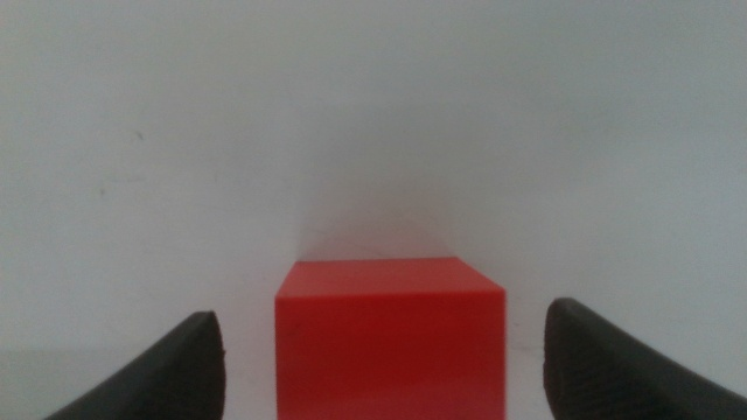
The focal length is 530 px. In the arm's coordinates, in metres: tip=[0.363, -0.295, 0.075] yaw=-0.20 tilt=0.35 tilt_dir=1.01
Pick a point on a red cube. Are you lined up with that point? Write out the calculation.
Red cube: at (390, 324)
Where the gripper would land: (388, 342)
Gap right in the picture: about 0.000 m
Gap up in the picture: about 0.004 m
Picture right, in the arm's axes = (cos(yaw), sin(yaw)) = (cos(-0.20), sin(-0.20)) = (0.980, -0.199)
Picture up, in the arm's axes = (-sin(yaw), cos(yaw)) = (0.199, 0.980)
Move = gap right * picture right + gap up * picture up = 0.000 * (0.980, -0.199) + 0.004 * (0.199, 0.980) = (0.001, 0.004) m
Target = tip + move = (0.363, -0.295) + (0.001, 0.004) = (0.364, -0.291) m
Distance to move = sqrt(0.001^2 + 0.004^2) = 0.004 m
Lined up (within 0.02 m)? 0.004 < 0.02, so yes
